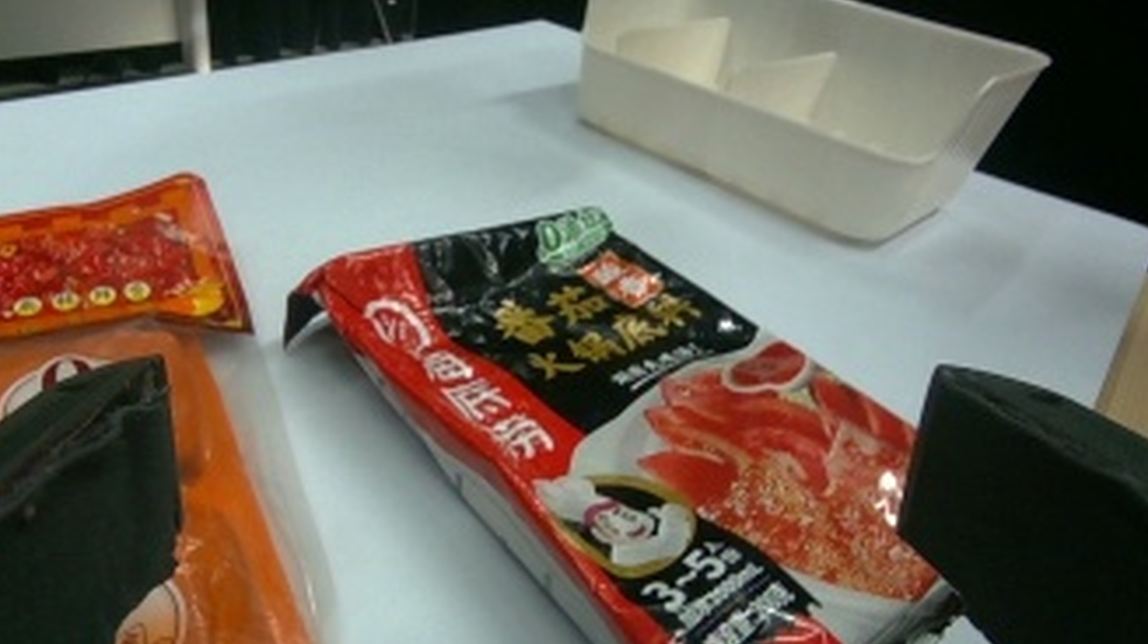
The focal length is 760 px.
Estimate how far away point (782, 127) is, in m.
0.396
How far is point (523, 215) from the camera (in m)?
0.382
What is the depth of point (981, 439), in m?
0.076
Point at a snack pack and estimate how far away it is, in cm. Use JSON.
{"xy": [673, 460], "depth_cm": 20.8}
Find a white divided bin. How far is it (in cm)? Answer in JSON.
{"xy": [831, 103], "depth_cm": 49.7}
